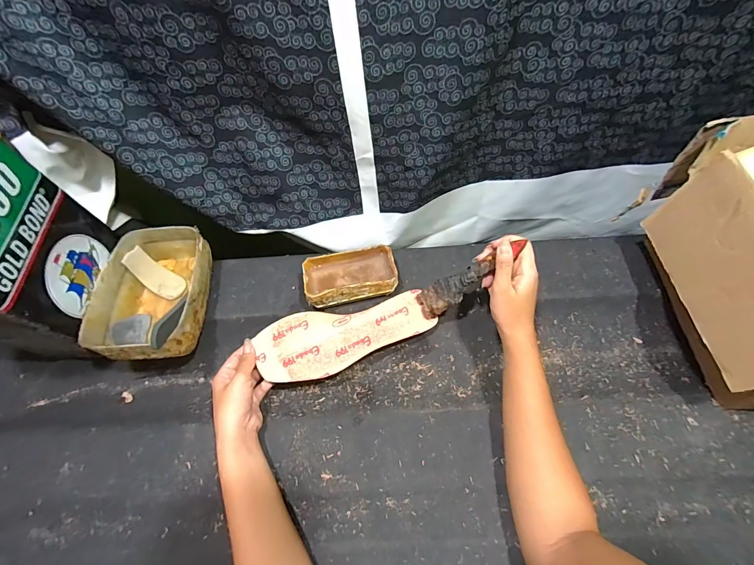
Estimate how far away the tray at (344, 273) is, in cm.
50.7
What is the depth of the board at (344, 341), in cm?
46.5
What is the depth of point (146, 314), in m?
0.43
